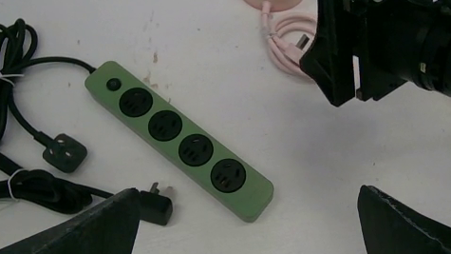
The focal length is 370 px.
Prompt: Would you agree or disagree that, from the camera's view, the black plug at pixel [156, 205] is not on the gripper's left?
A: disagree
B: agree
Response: A: disagree

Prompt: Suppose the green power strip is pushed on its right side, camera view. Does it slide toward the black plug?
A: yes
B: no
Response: A: yes

